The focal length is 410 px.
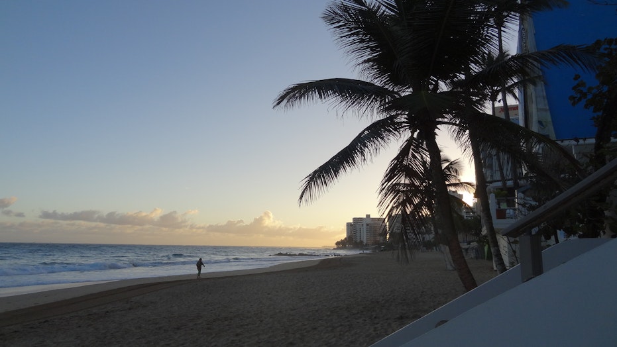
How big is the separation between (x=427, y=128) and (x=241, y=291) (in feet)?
36.9

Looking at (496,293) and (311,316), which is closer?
(496,293)

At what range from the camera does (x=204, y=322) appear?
30.1 feet

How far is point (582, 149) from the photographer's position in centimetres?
1241

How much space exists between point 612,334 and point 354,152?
13.5 feet

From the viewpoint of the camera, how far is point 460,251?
588 centimetres

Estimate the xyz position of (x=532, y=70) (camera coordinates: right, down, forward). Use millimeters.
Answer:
(3488, -1604, 6316)

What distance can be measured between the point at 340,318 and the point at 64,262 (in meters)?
42.6

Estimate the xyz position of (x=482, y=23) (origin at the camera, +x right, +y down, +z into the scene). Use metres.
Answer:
(2.47, -2.13, 5.77)

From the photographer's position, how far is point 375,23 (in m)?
5.98

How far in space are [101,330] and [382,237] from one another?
674 centimetres

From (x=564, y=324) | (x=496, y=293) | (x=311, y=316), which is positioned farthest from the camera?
(x=311, y=316)

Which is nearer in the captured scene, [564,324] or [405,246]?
[564,324]

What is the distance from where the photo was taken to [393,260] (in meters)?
36.9

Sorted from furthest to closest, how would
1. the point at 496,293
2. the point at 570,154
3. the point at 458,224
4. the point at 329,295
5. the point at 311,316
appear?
the point at 458,224 > the point at 329,295 > the point at 311,316 > the point at 570,154 > the point at 496,293

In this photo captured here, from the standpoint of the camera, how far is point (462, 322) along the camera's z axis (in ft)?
7.42

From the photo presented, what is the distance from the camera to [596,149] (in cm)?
523

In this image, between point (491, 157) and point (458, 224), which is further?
point (458, 224)

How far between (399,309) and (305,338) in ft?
9.61

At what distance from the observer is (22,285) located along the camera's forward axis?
68.7 feet

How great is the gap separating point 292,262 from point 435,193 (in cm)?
4079

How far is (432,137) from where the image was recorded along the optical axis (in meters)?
6.08

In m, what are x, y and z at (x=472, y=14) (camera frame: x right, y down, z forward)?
(2.24, -2.19, 5.56)
